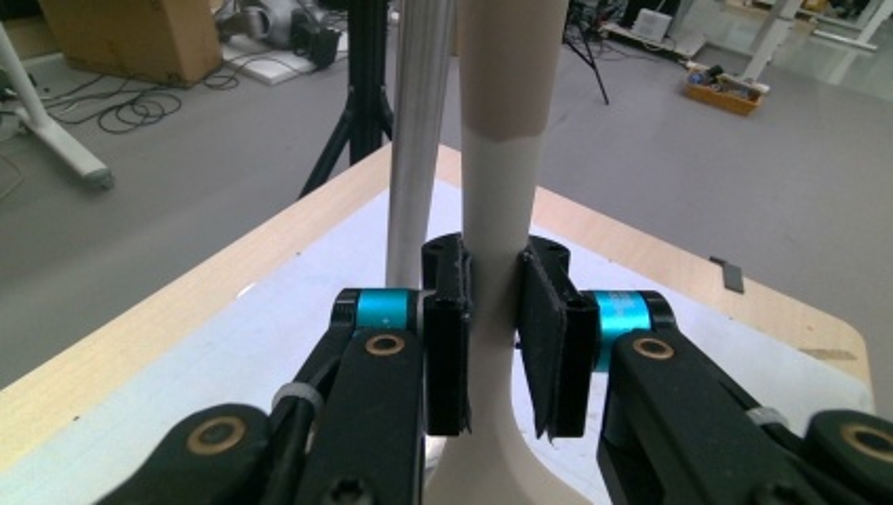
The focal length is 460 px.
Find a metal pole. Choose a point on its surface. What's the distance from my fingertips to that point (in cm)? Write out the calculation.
Where the fingertips would meet: at (485, 282), depth: about 11.4 cm
Metal pole: at (411, 194), depth: about 18.9 cm
Ahead = object depth - fingertip depth = 18.9 - 11.4 = 7.5 cm
Right of the fingertips: about -2.4 cm
Down from the fingertips: about -3.1 cm
Total distance = sqrt(ahead^2 + right^2 + down^2) = sqrt(7.5^2 + (-2.4)^2 + (-3.1)^2) = 8.5 cm
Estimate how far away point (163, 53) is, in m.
1.803
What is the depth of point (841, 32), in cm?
354.1
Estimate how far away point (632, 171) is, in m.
1.893
